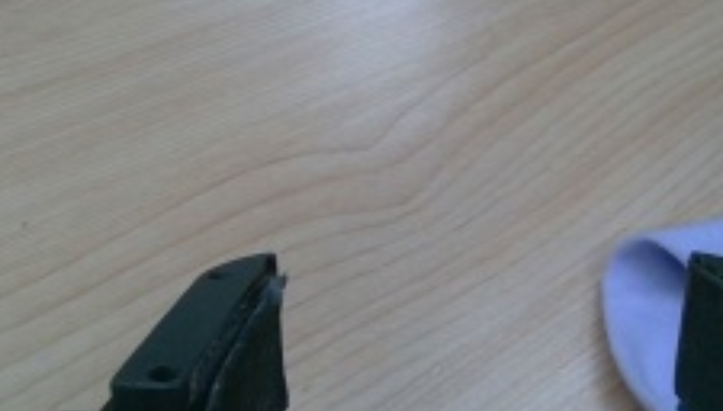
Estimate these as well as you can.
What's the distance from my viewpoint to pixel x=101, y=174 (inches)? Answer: 8.6
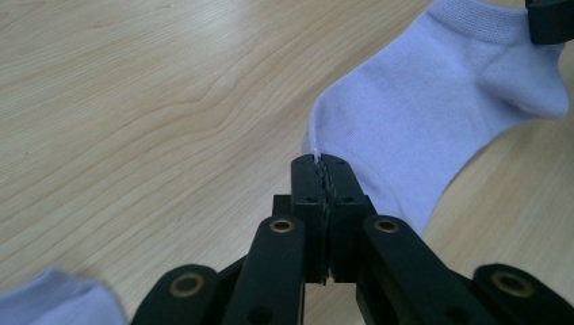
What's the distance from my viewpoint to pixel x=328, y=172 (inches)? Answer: 3.7
